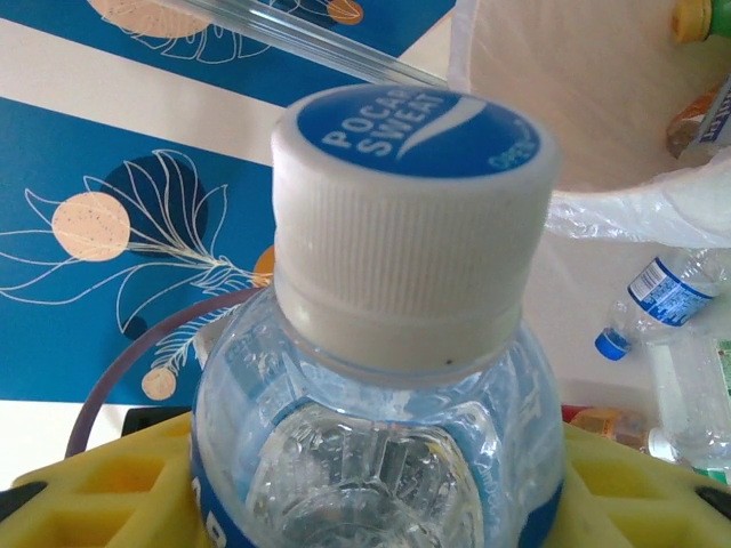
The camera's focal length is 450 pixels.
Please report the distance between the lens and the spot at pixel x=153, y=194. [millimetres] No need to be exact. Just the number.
687
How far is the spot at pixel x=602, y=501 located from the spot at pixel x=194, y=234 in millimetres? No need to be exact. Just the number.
724
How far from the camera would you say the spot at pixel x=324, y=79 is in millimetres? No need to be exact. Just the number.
804
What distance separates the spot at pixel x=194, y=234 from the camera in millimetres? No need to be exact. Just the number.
712
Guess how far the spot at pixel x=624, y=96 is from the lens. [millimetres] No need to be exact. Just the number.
346
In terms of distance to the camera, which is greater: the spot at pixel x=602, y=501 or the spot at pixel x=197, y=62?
spot at pixel x=197, y=62
